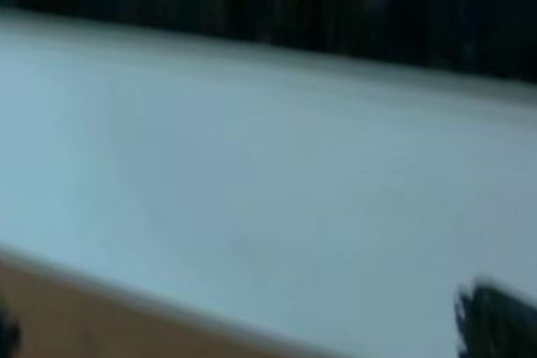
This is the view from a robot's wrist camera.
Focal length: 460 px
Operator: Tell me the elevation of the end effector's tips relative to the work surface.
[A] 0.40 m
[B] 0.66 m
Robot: [A]
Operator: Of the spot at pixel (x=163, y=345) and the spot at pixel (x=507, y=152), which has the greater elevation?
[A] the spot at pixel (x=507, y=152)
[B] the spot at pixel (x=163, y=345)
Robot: [A]
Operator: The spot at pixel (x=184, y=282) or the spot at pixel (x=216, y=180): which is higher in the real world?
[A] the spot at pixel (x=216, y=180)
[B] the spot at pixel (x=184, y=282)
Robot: [A]
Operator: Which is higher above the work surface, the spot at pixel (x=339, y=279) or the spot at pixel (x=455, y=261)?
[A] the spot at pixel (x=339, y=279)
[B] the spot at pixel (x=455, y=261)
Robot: [B]
